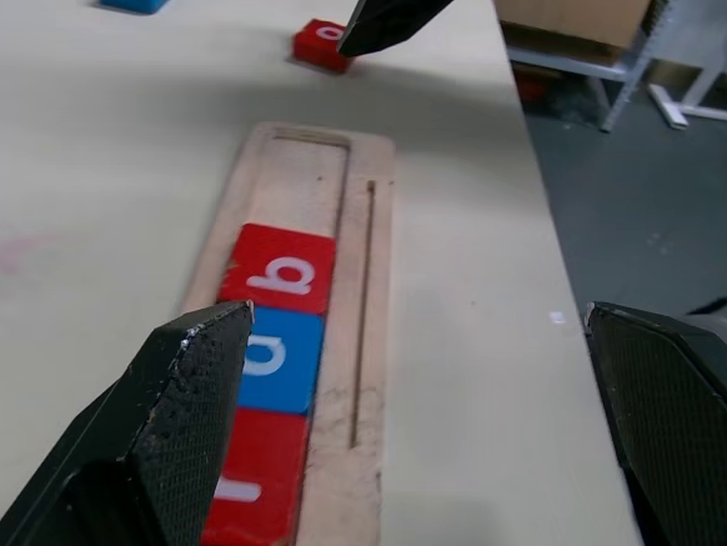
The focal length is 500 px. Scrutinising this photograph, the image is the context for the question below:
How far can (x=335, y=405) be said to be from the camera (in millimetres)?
121

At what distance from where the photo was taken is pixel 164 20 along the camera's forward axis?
10.81 inches

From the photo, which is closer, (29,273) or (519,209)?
(29,273)

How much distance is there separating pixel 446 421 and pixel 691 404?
7.5 cm

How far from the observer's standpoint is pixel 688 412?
6.8 cm

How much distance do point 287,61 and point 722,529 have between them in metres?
0.260

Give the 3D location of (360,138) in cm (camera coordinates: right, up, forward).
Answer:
(-0.1, 5.6, 20.6)

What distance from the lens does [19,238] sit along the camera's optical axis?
160 mm

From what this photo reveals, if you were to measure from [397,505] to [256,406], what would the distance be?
0.139 feet

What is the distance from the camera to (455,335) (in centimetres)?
15.5

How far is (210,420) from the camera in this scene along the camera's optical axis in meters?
0.081

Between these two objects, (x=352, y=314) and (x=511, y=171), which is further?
(x=511, y=171)

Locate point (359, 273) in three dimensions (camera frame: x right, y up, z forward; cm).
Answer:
(-0.1, 0.0, 15.4)

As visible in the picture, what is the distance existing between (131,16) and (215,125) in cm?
11.6

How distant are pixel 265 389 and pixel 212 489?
35 millimetres

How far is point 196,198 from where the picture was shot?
181mm

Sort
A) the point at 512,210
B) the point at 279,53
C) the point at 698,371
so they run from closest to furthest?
the point at 698,371, the point at 512,210, the point at 279,53

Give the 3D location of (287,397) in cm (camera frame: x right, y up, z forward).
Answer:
(-1.8, -2.9, 11.5)

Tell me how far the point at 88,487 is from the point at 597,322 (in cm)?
8.9

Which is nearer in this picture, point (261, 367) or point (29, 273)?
point (261, 367)

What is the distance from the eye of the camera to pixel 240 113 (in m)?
0.222

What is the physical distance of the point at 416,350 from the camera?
0.150 meters

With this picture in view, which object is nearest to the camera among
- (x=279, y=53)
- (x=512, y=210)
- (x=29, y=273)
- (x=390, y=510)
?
(x=390, y=510)
